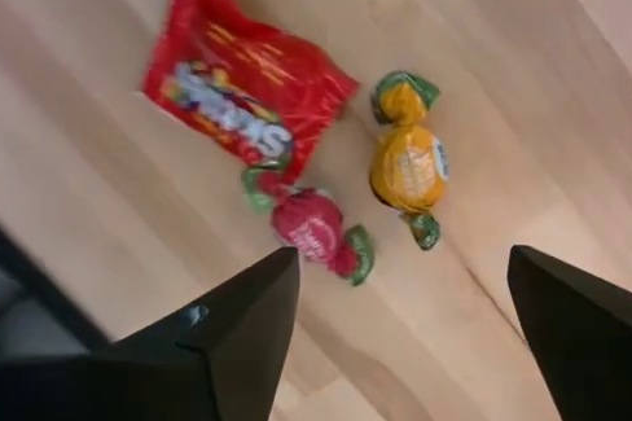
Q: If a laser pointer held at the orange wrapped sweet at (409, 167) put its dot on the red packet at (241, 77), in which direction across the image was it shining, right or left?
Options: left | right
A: left
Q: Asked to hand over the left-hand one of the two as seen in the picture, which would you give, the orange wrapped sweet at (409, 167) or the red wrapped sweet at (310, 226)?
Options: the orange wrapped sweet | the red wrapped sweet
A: the red wrapped sweet
